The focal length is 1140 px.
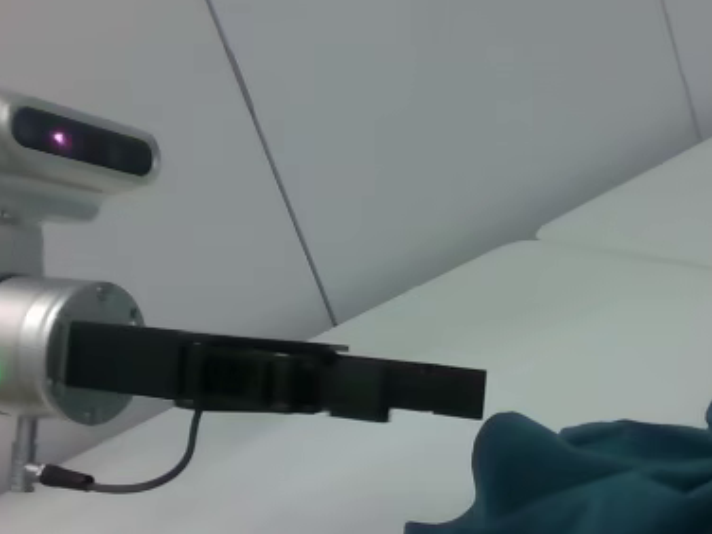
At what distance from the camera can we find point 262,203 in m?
0.947

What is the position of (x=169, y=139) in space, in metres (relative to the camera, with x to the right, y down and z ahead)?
(-0.147, -0.101, 0.910)

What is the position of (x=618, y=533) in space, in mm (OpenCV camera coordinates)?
(110, 112, 481)

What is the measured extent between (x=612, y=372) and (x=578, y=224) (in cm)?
30.5

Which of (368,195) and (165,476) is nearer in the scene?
(165,476)

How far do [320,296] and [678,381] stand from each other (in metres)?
0.415

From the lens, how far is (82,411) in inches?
17.83

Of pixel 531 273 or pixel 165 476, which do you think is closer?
pixel 165 476

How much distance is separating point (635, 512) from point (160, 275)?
1.730 feet

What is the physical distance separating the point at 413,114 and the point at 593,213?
6.83 inches

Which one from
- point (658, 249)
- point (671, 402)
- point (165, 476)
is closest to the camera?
point (671, 402)

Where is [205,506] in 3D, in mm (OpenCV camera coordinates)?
(-91, 146, 703)

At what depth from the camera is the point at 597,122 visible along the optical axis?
1.033 metres

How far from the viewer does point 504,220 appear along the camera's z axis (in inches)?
40.21

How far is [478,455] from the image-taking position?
1.722ft

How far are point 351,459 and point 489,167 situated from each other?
39.9 centimetres

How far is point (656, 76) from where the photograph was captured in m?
1.044

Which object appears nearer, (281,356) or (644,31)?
(281,356)

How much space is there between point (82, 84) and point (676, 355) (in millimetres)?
490

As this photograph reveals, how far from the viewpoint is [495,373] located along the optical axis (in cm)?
72.2

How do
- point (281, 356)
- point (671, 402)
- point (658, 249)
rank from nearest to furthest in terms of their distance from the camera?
point (281, 356) < point (671, 402) < point (658, 249)

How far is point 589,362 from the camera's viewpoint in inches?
27.01

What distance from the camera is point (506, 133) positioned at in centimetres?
100.7
